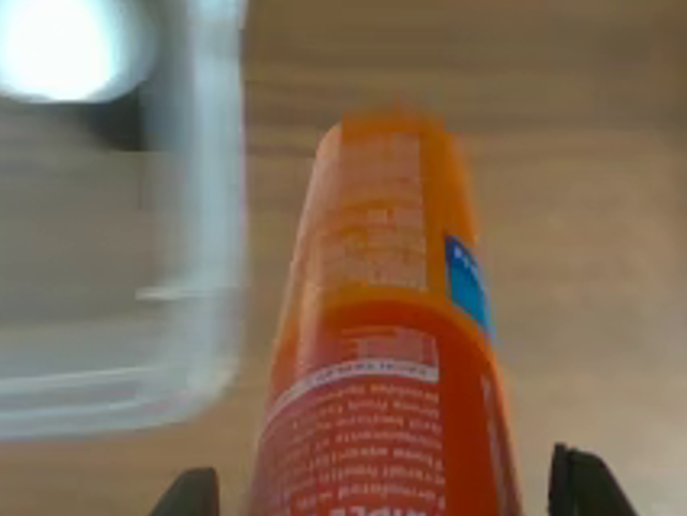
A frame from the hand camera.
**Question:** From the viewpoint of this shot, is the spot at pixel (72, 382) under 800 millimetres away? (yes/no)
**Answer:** yes

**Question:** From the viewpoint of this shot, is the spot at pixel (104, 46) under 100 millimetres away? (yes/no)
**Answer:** no

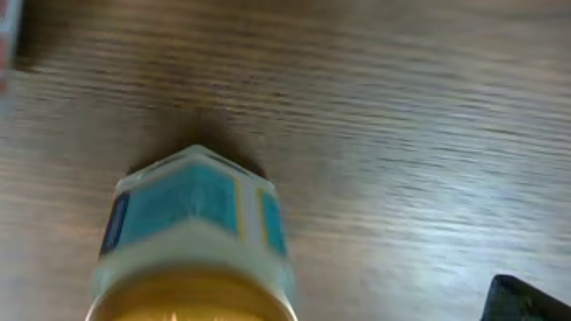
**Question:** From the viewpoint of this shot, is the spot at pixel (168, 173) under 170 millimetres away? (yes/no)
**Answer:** yes

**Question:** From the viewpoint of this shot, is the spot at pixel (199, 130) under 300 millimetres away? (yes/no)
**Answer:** yes

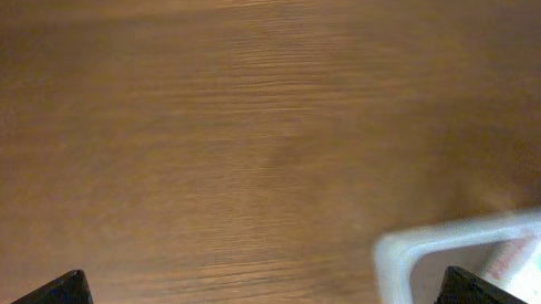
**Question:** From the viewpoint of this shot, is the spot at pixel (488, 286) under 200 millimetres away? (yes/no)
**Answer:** yes

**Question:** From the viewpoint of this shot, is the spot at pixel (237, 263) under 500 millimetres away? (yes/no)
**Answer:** yes

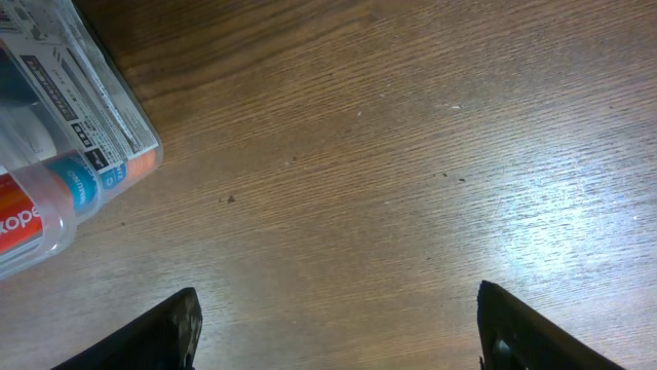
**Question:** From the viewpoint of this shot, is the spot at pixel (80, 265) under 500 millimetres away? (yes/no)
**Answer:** yes

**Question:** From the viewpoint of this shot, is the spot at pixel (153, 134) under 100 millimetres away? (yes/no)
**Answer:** no

